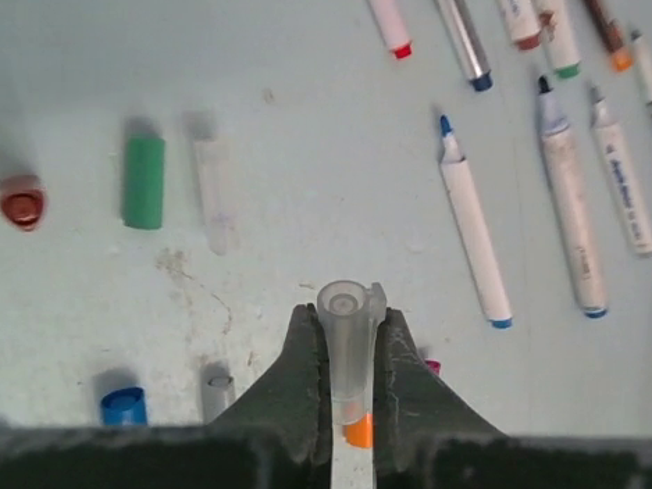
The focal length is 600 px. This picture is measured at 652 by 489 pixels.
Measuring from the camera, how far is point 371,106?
24.3 cm

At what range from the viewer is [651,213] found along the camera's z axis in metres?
0.341

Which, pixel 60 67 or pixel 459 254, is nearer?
pixel 60 67

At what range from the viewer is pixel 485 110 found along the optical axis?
270 mm

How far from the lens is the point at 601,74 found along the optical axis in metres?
0.297

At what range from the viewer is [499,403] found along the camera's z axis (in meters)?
0.319

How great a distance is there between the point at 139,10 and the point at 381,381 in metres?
0.158

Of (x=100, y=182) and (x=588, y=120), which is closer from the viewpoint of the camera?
(x=100, y=182)

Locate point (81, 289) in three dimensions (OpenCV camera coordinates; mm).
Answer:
(-83, 16, 210)

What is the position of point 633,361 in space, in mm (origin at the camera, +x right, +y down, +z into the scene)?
(197, 75, 367)

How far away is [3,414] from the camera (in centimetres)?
20.7

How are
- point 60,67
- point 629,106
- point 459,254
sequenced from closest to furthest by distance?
1. point 60,67
2. point 459,254
3. point 629,106

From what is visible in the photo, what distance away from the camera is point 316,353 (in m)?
0.108

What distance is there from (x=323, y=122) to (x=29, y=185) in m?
0.105

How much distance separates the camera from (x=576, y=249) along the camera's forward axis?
30.5 centimetres

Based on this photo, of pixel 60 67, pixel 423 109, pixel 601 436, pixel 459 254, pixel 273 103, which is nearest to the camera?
pixel 60 67

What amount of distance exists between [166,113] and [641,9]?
251 mm

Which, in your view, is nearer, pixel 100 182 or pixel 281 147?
pixel 100 182

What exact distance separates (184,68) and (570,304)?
240 mm

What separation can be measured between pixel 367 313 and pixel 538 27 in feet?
0.673

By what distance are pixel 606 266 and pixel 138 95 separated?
26.7cm

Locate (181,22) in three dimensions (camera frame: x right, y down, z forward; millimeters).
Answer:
(-48, -74, 204)

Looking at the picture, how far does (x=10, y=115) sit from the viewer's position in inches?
7.44
